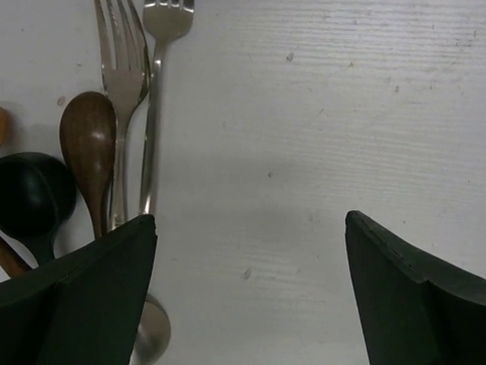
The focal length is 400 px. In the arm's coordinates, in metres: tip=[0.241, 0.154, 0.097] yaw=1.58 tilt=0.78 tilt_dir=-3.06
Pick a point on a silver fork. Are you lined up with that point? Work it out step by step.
Silver fork: pixel (169, 0)
Going straight down, the gripper lands at: (263, 192)
Gap right in the picture ≈ -0.048 m
Gap up in the picture ≈ 0.101 m
Picture right, in the arm's axes = (cos(yaw), sin(yaw)) = (cos(1.58), sin(1.58)) = (-0.009, 1.000)
Picture up, in the arm's axes = (-sin(yaw), cos(yaw)) = (-1.000, -0.009)
Move = gap right × picture right + gap up × picture up = -0.048 × (-0.009, 1.000) + 0.101 × (-1.000, -0.009) = (-0.101, -0.049) m
Target = tip + move = (0.241, 0.154) + (-0.101, -0.049) = (0.140, 0.105) m
Distance to move = √((-0.101)² + (-0.049)²) = 0.112 m
Lined up (within 0.02 m)? 0.112 ≥ 0.02, so no
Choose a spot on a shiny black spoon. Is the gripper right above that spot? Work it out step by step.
Shiny black spoon: pixel (28, 191)
Going straight down, the gripper lands at: (263, 192)
Gap right in the picture ≈ -0.118 m
Gap up in the picture ≈ 0.004 m
Picture right, in the arm's axes = (cos(yaw), sin(yaw)) = (cos(1.58), sin(1.58)) = (-0.009, 1.000)
Picture up, in the arm's axes = (-sin(yaw), cos(yaw)) = (-1.000, -0.009)
Move = gap right × picture right + gap up × picture up = -0.118 × (-0.009, 1.000) + 0.004 × (-1.000, -0.009) = (-0.003, -0.118) m
Target = tip + move = (0.241, 0.154) + (-0.003, -0.118) = (0.238, 0.036) m
Distance to move = √((-0.003)² + (-0.118)²) = 0.118 m
Lined up (within 0.02 m)? 0.118 ≥ 0.02, so no
